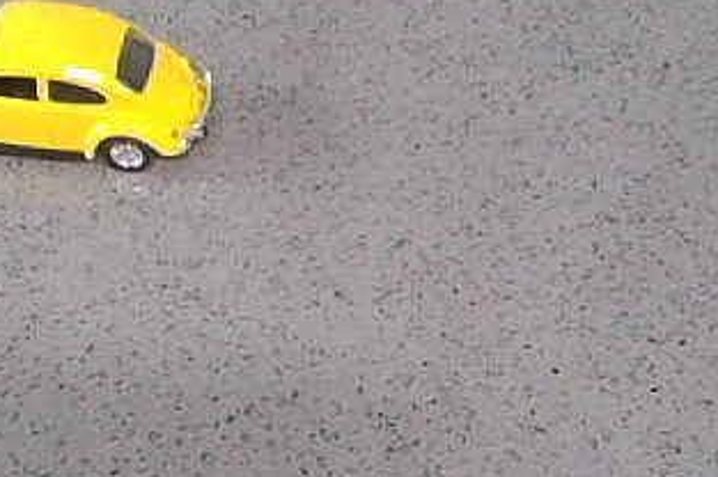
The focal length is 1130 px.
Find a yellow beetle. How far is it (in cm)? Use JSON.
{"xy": [58, 76], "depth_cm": 35.9}
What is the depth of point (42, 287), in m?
0.353
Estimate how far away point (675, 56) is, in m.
0.413
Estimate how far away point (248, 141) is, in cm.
38.9
